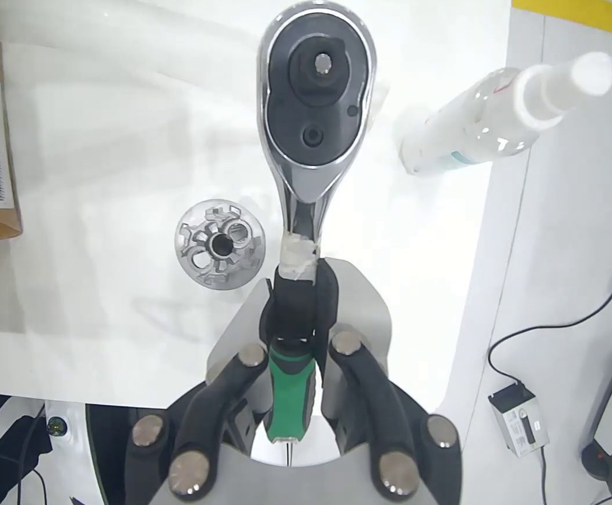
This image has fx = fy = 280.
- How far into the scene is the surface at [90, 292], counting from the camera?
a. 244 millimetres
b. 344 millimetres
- a. 244 millimetres
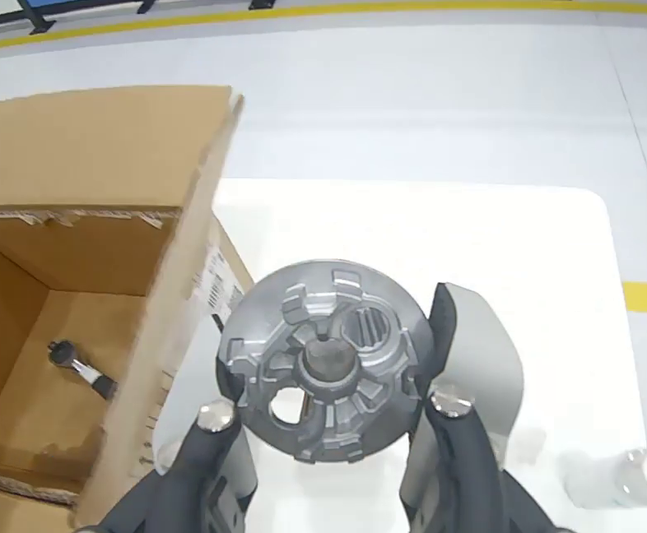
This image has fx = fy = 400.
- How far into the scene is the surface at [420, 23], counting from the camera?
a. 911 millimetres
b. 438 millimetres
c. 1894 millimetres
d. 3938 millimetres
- c. 1894 millimetres
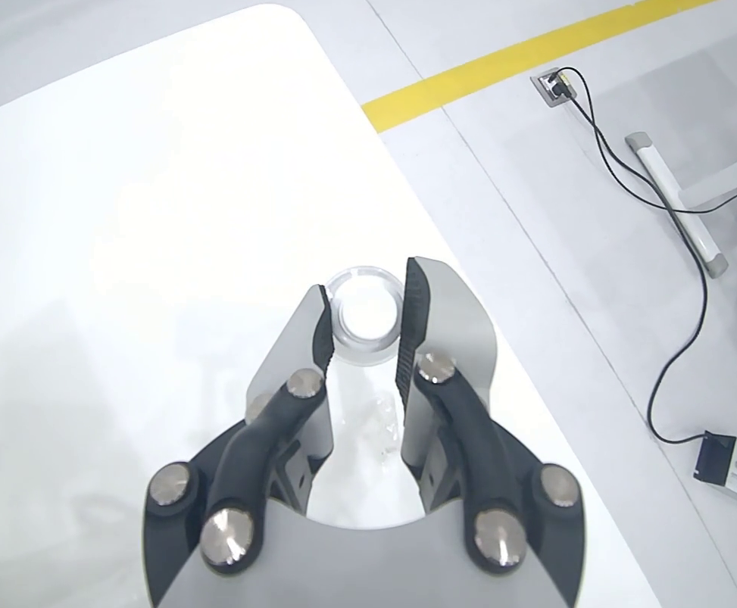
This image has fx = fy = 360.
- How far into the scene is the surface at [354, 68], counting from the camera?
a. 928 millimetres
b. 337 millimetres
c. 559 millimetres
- a. 928 millimetres
